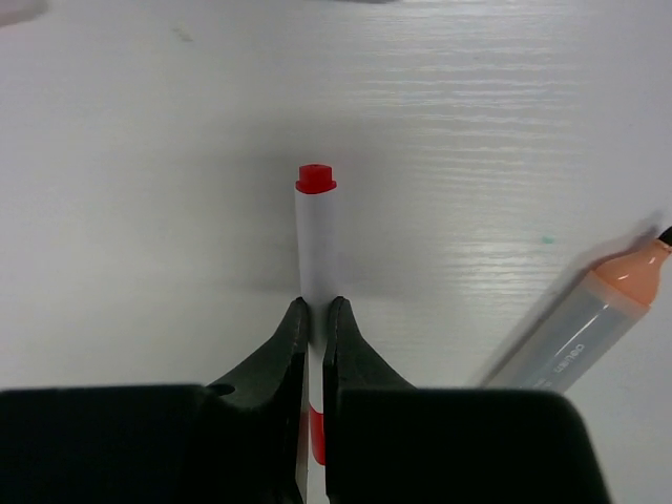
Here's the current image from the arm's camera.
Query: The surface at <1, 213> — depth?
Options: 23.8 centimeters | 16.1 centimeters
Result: 16.1 centimeters
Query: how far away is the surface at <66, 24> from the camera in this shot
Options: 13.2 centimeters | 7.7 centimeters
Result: 13.2 centimeters
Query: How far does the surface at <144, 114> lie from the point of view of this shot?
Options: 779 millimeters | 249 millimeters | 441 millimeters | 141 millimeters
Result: 141 millimeters
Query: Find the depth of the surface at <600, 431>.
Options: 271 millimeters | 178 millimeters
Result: 178 millimeters
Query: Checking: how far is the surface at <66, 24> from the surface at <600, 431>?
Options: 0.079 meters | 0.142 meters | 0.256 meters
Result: 0.256 meters
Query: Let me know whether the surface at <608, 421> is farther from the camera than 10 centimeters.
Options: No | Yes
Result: Yes
